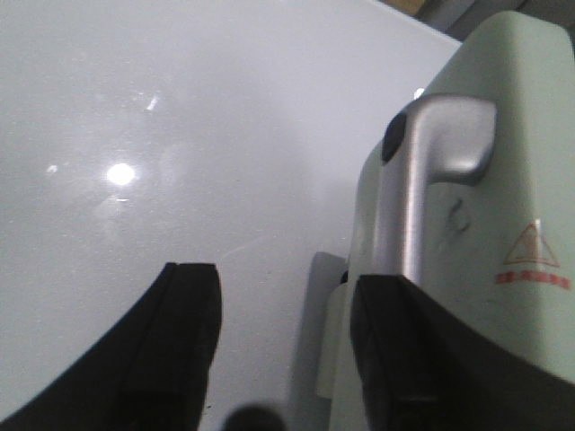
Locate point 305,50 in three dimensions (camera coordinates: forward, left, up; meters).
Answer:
(0.483, -0.019, 0.158)

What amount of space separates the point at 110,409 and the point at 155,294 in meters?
0.031

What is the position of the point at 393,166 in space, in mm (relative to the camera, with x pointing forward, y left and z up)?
(167, -40, 11)

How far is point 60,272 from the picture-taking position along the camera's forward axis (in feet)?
0.990

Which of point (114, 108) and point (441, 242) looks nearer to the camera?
point (441, 242)

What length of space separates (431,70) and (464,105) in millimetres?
413

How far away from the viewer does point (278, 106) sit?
1.433 ft

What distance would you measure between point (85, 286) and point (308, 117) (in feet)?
0.843

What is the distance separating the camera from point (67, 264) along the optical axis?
0.305m

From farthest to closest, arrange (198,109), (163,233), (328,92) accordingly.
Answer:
(328,92), (198,109), (163,233)

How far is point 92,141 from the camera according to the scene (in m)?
0.346

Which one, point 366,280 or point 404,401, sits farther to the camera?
point 366,280

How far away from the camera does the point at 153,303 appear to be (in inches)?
3.66

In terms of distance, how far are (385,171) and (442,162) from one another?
2.2cm

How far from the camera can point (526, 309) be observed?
0.138 meters

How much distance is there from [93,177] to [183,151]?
7.4cm

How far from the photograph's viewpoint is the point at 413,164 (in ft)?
0.537

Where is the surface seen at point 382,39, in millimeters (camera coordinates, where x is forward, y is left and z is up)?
(543, -115, 192)

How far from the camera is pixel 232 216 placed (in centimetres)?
37.0

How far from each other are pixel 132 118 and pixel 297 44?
8.14 inches

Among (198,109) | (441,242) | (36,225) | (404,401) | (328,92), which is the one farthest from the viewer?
(328,92)

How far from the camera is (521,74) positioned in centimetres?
17.9
